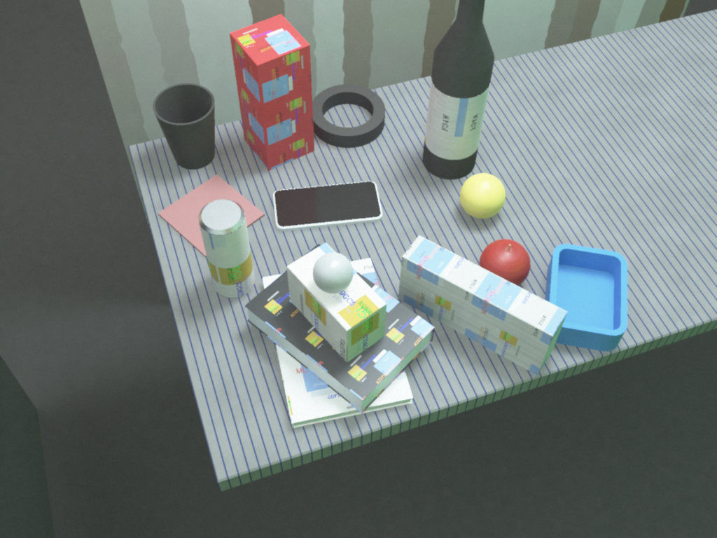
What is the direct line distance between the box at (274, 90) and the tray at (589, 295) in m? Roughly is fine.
0.48
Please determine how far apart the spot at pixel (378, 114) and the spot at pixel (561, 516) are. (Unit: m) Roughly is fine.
0.84
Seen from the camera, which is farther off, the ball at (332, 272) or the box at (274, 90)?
box
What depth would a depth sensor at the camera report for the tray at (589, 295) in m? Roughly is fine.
1.02
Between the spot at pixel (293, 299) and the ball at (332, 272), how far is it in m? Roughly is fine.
0.11
